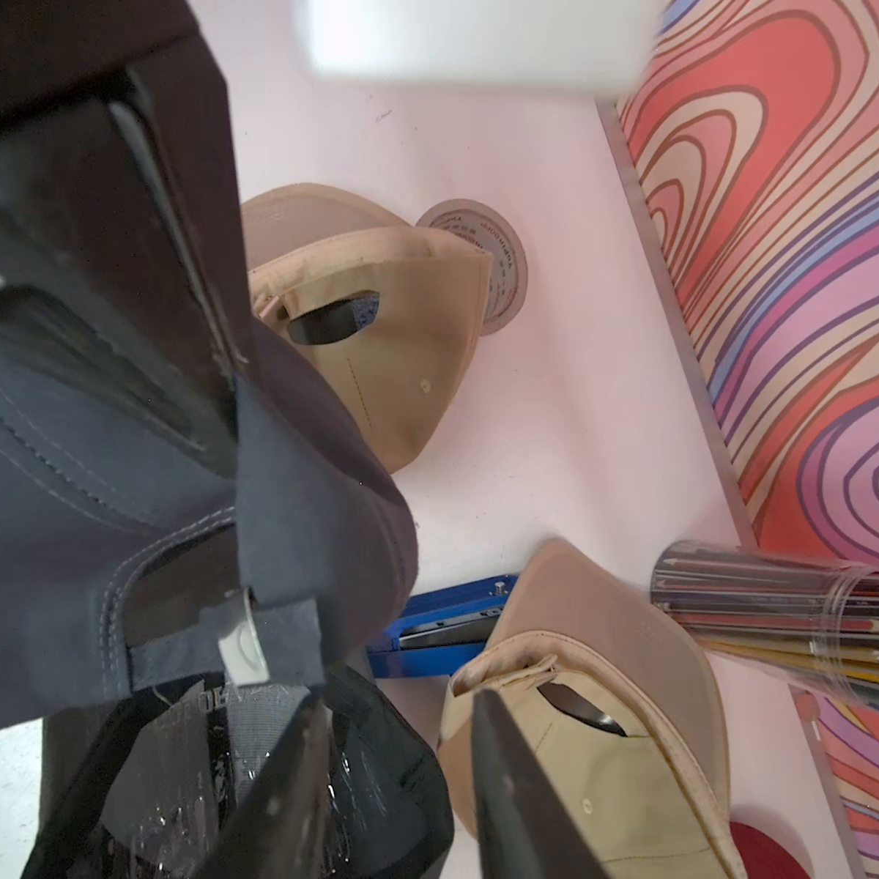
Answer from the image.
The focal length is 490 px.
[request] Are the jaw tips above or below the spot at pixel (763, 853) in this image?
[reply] In the image, the jaw tips are above the spot at pixel (763, 853).
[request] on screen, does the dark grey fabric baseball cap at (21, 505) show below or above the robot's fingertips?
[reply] In the 2D image, the dark grey fabric baseball cap at (21, 505) is above the robot's fingertips.
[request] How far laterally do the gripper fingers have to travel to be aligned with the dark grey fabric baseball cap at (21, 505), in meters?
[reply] It comes to 0.103 meters left.
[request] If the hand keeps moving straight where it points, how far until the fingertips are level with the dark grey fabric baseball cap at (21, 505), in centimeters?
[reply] Approximately 4.6 centimeters.
